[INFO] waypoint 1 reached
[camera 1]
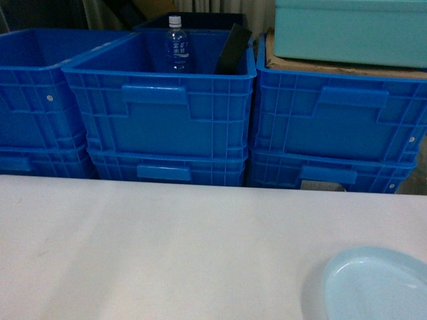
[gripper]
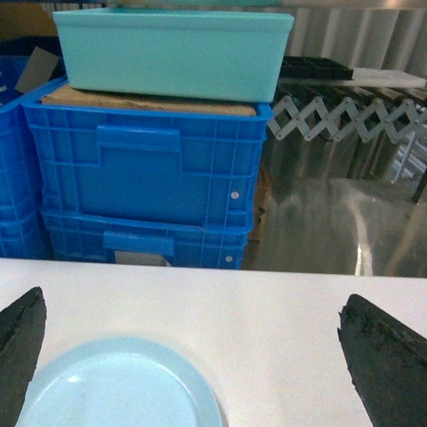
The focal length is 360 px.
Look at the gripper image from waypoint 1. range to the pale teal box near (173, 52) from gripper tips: 17.2 inches.
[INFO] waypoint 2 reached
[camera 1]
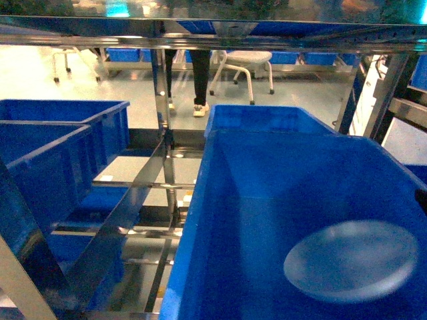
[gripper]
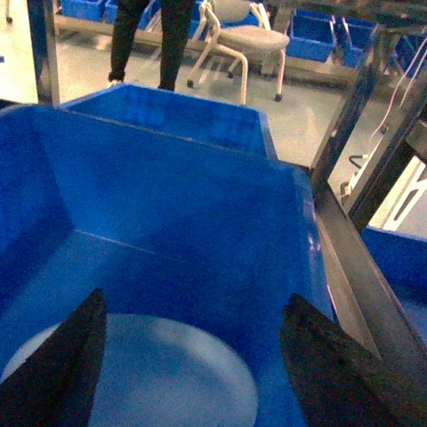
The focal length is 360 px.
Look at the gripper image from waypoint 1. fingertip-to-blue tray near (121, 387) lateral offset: Left 1.9 inches.
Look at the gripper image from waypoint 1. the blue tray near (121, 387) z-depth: 13.6 inches.
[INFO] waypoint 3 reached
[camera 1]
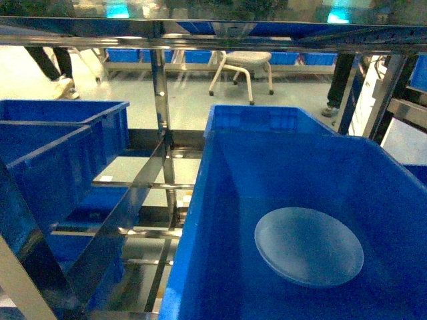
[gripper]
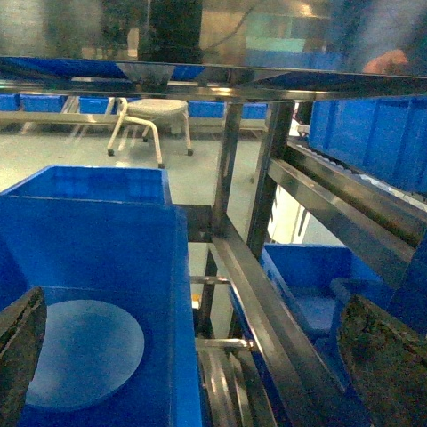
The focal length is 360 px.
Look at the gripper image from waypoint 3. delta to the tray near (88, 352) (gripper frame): Left 4.3 inches; down 12.7 inches; forward 9.7 inches.
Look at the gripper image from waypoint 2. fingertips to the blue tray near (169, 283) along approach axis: 10.2 inches.
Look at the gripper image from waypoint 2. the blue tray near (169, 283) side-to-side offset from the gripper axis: Left 0.1 inches.
